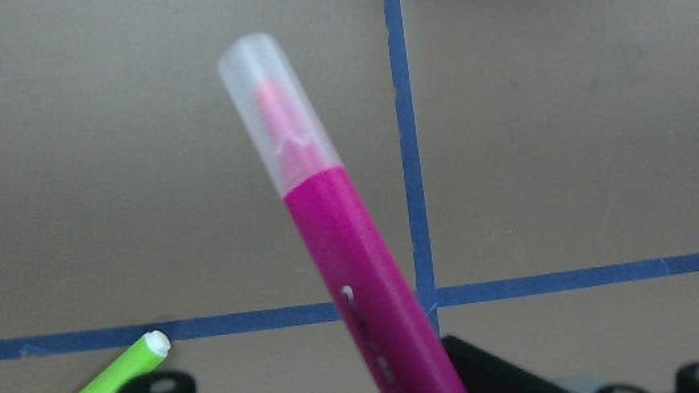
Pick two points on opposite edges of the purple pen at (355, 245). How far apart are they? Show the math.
True size ≈ 1.5 cm
Edges: (317, 265), (378, 234)
Apparent size = sqrt((378 - 317)^2 + (265 - 234)^2) = 68 px
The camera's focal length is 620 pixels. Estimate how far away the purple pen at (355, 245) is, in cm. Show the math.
Depth = focal length * true size / apparent size = 620 * 1.5 / 68 = 13.7 cm
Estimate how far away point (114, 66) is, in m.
0.342
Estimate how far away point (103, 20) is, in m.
0.347
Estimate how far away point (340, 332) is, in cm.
32.3
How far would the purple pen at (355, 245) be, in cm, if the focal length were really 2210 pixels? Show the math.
Depth = focal length * true size / apparent size = 2210 * 1.5 / 68 = 48.8 cm
